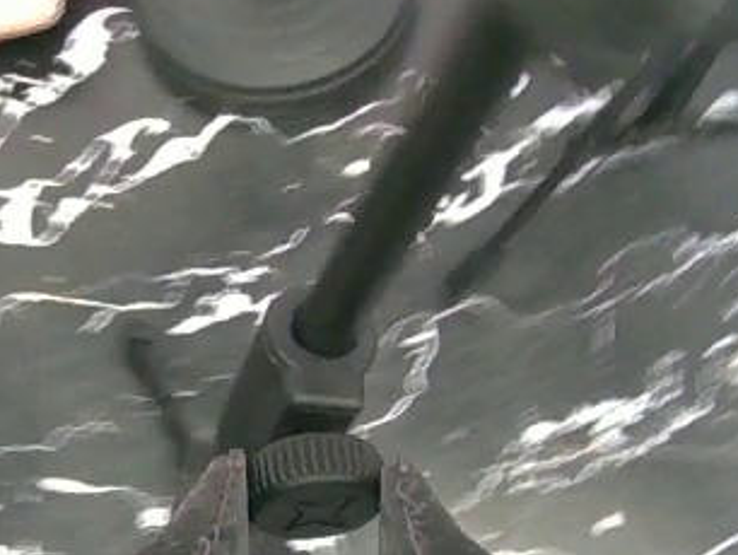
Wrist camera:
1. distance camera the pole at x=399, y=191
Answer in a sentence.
The camera is 4.8 inches from the pole at x=399, y=191.
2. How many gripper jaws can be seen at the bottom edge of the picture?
There are two gripper jaws.
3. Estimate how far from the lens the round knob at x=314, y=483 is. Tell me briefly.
Approximately 5.5 inches.
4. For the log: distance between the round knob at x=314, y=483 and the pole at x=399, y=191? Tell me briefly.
About 1.8 inches.
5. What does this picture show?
A gripper's jaws are around a dark knob on a fitting that holds a black pole, with a glossy, wrinkled dark surface behind it.
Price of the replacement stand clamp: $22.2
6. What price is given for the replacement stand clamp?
The replacement stand clamp is priced at $22.2.
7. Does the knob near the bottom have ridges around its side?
Yes, it does.
